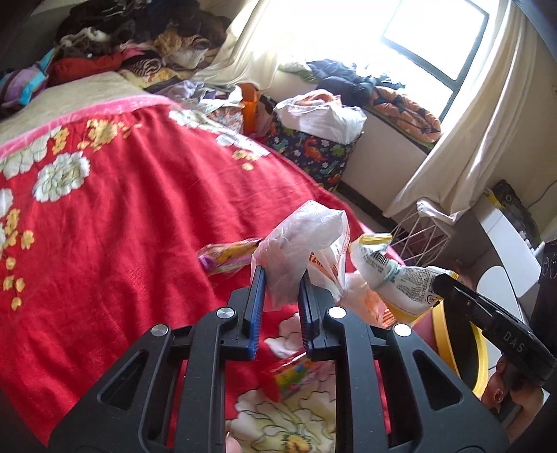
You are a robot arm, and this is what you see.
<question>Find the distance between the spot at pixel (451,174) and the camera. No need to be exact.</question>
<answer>The spot at pixel (451,174) sits about 38 inches away.</answer>
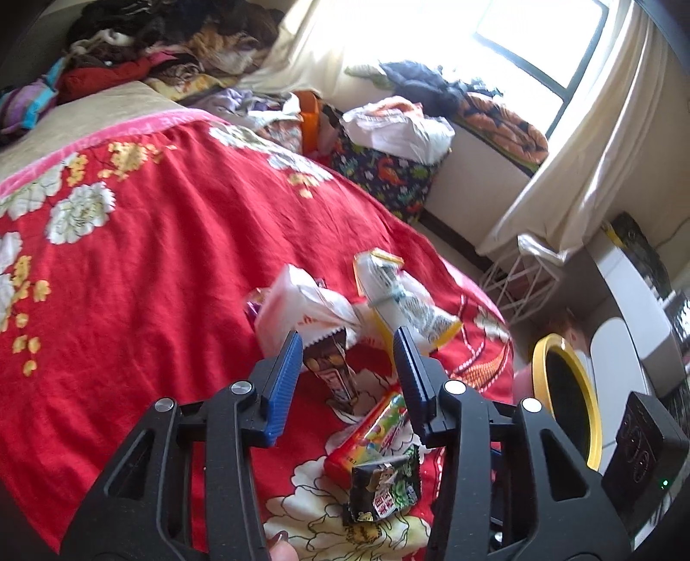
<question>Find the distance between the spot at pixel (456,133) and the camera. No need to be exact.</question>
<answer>The spot at pixel (456,133) sits about 47 inches away.</answer>
